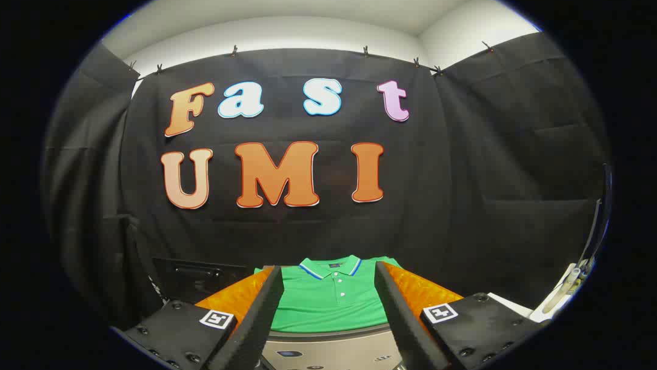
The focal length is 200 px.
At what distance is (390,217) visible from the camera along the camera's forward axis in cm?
97.5

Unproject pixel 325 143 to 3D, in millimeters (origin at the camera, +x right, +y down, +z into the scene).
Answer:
(-16, -225, 922)

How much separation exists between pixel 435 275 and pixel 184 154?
64.65 inches

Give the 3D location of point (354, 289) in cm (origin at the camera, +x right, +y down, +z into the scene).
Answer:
(5.8, 26.2, 37.6)

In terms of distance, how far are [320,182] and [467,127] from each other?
934mm

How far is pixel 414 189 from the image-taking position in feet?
3.278

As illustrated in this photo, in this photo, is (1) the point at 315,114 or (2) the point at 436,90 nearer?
(1) the point at 315,114

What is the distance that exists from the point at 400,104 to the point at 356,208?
0.733 metres

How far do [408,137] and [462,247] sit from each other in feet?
2.607

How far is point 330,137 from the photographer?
92.8cm

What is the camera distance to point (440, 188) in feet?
3.307

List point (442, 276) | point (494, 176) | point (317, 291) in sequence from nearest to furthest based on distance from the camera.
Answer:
point (317, 291) → point (494, 176) → point (442, 276)

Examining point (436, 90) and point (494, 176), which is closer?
point (494, 176)

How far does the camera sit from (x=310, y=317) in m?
0.275

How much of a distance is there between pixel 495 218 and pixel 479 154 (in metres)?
0.411

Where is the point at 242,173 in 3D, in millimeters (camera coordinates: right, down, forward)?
(-393, -63, 845)

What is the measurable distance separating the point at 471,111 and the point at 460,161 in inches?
14.28

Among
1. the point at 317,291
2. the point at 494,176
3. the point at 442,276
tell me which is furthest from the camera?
the point at 442,276

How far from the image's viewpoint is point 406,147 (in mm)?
1006

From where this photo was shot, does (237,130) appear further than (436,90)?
No

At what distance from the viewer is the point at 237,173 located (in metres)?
0.842

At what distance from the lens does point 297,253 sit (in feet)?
2.893

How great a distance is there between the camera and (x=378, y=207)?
0.963 metres
